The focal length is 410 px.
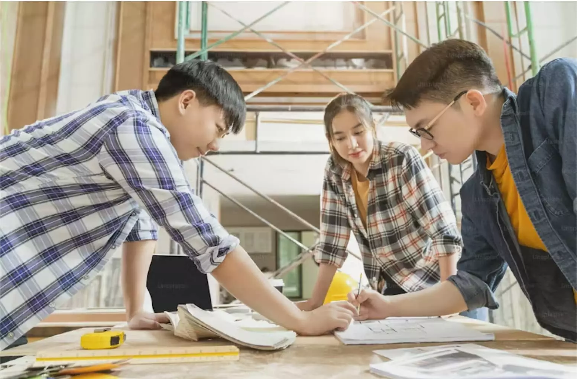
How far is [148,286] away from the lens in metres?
1.17

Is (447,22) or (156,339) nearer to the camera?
(156,339)

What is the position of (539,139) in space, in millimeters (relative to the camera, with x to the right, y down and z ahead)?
(381, -77, 617)

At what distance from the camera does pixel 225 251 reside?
2.14ft

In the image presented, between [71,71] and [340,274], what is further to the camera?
[71,71]

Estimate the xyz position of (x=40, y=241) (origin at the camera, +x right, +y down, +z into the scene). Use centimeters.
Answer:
(-41, 9, 67)

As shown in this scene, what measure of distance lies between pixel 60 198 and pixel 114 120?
0.17 meters

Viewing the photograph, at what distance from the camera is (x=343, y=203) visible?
131 centimetres

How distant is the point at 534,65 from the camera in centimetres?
195

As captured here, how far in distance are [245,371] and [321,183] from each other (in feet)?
7.63

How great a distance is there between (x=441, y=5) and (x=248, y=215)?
2.07 meters

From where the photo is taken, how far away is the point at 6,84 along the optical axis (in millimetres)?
2385

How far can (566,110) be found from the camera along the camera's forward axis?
0.58m

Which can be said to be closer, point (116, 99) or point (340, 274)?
point (116, 99)

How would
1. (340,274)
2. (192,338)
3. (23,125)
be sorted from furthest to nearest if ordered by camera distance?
(23,125)
(340,274)
(192,338)

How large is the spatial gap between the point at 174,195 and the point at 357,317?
47cm

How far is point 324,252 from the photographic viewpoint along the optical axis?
1265 millimetres

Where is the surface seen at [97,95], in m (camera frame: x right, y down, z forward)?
(-1.18, -0.58, 2.52)

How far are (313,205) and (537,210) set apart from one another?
250 centimetres

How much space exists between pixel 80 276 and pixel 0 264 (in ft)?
0.43

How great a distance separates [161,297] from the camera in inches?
46.3

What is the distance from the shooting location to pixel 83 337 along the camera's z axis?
1.89 feet

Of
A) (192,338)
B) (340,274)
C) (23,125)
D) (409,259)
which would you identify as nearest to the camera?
(192,338)
